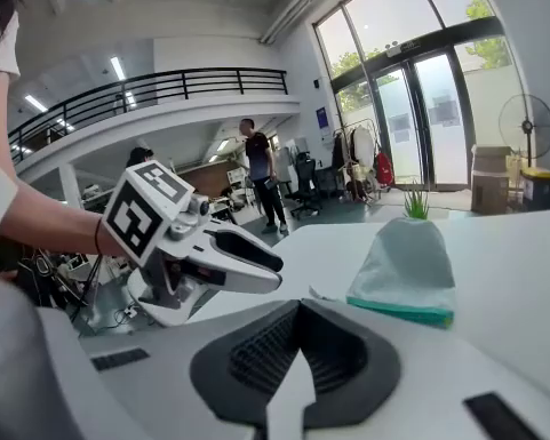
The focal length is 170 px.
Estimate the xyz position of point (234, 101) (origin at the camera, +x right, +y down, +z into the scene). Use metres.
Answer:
(-0.913, -2.490, 3.197)

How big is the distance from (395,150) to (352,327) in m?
3.67

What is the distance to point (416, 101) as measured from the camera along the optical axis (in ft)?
6.24

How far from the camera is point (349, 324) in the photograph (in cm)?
6.8

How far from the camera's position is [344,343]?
0.07m

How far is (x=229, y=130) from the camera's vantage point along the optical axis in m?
4.32

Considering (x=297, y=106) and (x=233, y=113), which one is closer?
(x=233, y=113)

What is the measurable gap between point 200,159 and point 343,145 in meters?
4.04

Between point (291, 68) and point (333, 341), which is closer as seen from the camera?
point (333, 341)

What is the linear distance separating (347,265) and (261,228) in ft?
9.88

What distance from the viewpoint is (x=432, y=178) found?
218.2cm

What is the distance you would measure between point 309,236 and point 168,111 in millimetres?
3654

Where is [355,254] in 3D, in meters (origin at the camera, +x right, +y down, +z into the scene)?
(0.167, 0.074, 0.335)

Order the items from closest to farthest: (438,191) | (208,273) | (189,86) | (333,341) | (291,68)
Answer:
(333,341) < (208,273) < (438,191) < (189,86) < (291,68)

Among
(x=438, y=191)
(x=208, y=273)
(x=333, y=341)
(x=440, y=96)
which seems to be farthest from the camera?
(x=438, y=191)

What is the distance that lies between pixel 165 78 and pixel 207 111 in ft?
4.08

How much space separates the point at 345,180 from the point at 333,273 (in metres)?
3.44

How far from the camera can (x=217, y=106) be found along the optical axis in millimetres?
3107

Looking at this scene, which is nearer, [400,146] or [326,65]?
[400,146]

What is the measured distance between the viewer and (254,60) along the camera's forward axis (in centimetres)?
338.3

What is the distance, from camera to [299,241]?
0.48 meters

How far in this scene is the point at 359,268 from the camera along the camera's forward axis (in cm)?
28.8

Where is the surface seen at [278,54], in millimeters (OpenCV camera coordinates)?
(-66, -4550, 3605)
